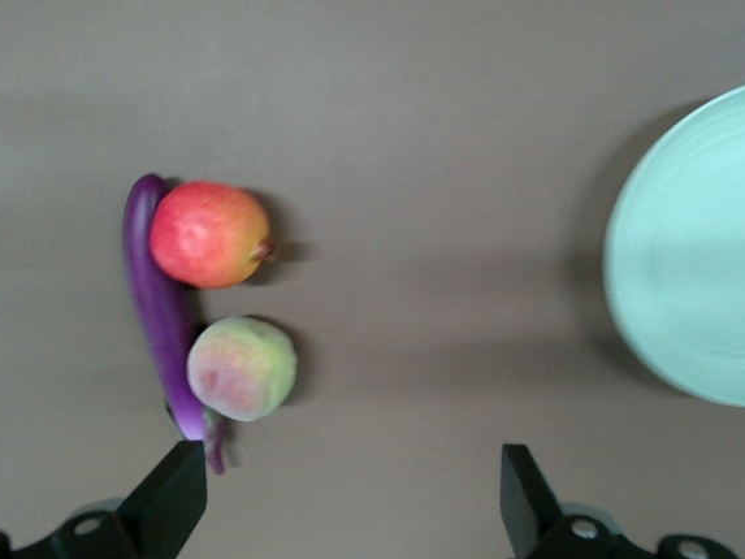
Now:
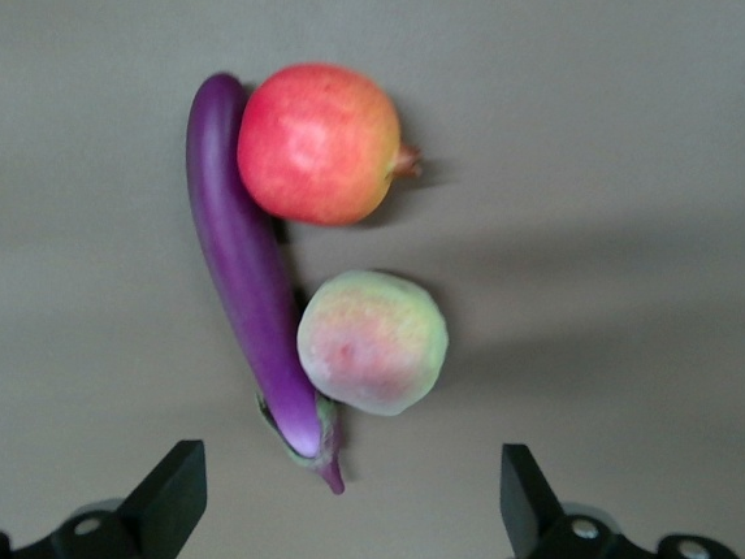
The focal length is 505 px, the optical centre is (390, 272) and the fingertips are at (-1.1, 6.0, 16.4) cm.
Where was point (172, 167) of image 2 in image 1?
[118, 227]
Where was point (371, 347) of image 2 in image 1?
[229, 374]
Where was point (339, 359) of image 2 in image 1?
[208, 380]
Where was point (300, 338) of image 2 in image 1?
[189, 362]
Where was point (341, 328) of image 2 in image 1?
[211, 359]
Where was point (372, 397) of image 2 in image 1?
[228, 408]
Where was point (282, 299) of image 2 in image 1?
[183, 332]
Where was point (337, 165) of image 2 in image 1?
[208, 256]
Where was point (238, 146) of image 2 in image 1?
[151, 231]
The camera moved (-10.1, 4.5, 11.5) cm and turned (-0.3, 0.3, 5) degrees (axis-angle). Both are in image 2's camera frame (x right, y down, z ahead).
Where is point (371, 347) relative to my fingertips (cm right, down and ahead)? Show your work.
In image 1: (229, 374)
Lens distortion: small
Corrected for the turn = (229, 374) rotated by (0.3, -0.3, -5) degrees = (236, 385)
Shift in x = 236 - 371 = -135 px
Pixels from centre = 236 - 390 = -154 px
Depth = (focal length × move right - pixels from centre × move ahead) / shift = (505 × (-10.1) - (-154) × 11.5) / (-135) = (-5100.5 - (-1771)) / (-135) = -3329.5 / (-135) = 24.7 cm
Right of the camera = (x - centre x) × depth / focal length = (371 - 390) × 24.7 / 505 = -0.9 cm
Down from the camera = (y - centre y) × depth / focal length = (347 - 272) × 24.7 / 505 = 3.7 cm
Offset = (right, down, depth) - fingertips = (-0.9, 3.7, 24.7) - (-1.1, 6.0, 16.4) = (0.2, -2.3, 8.3) cm
Would closing now pinch that exact spot? no
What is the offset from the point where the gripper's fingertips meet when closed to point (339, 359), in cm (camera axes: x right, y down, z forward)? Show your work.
In image 1: (208, 380)
Lens distortion: small
Corrected for the turn = (208, 380) rotated by (0.3, -0.3, -5) degrees = (215, 393)
Shift in x = 215 - 339 = -124 px
Pixels from centre = 215 - 390 = -175 px
Depth = (focal length × move right - pixels from centre × move ahead) / shift = (505 × (-10.1) - (-175) × 11.5) / (-124) = (-5100.5 - (-2012.5)) / (-124) = -3088 / (-124) = 24.9 cm
Right of the camera = (x - centre x) × depth / focal length = (339 - 390) × 24.9 / 505 = -2.5 cm
Down from the camera = (y - centre y) × depth / focal length = (359 - 272) × 24.9 / 505 = 4.3 cm
Offset = (right, down, depth) - fingertips = (-2.5, 4.3, 24.9) - (-1.1, 6.0, 16.4) = (-1.4, -1.7, 8.5) cm
Would closing now pinch that exact spot? no
